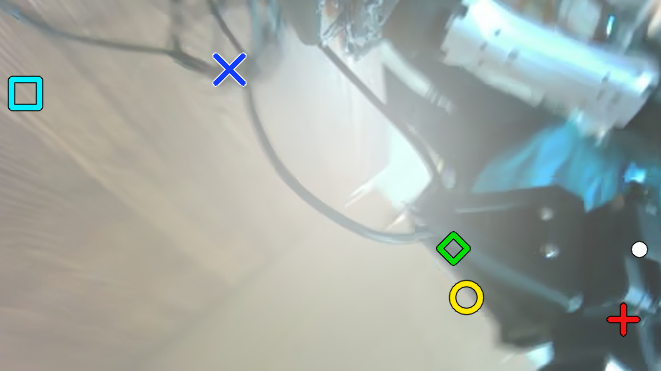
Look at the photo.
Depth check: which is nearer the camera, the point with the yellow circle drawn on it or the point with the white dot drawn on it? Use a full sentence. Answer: Pretty sure it's the point with the white dot drawn on it.
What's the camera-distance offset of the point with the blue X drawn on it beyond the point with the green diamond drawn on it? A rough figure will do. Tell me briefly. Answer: 34 centimeters more distance.
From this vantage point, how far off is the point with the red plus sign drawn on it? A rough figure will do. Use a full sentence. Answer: The camera is 21 centimeters from the point with the red plus sign drawn on it.
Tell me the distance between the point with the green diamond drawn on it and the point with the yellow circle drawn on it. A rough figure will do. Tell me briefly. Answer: About 76 centimeters.
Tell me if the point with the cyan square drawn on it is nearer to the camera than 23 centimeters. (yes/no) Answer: no
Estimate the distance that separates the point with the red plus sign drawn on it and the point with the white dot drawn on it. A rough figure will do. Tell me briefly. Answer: Roughly 3 centimeters in a straight line.
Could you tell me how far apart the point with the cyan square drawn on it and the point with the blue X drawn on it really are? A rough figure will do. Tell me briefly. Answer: I'd say 21 centimeters.
